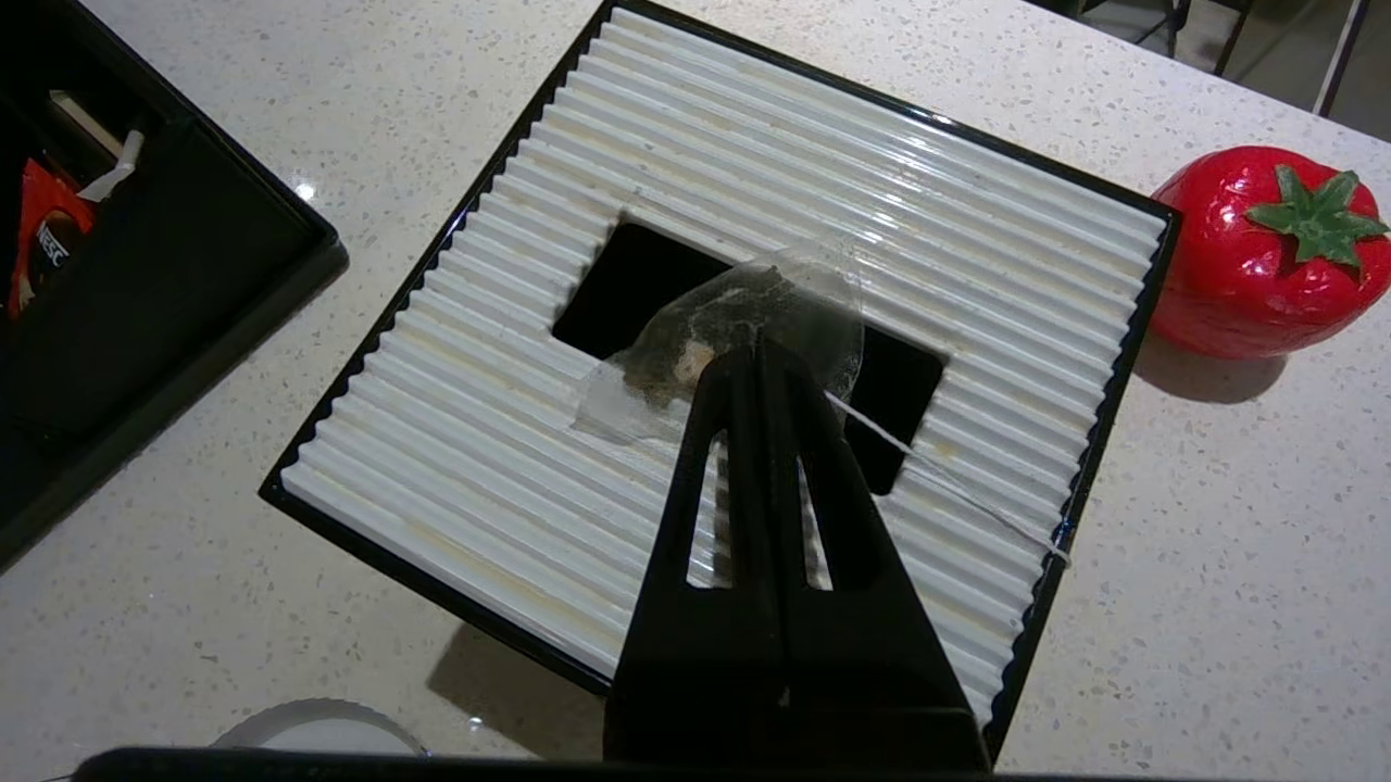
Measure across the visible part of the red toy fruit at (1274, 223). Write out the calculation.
True size ~ 7.8 cm
Endpoints: (1268, 356), (1278, 148)
Apparent size = sqrt((1278 - 1268)**2 + (356 - 148)**2) = 208 px
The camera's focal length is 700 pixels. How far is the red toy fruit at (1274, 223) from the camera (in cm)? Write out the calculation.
Distance = focal length * true size / apparent size = 700 * 7.8 / 208 = 26.2 cm
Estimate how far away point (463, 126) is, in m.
0.336
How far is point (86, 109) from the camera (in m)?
0.248
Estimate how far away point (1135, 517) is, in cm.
27.3
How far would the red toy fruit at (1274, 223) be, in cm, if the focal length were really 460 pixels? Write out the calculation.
Distance = focal length * true size / apparent size = 460 * 7.8 / 208 = 17.2 cm
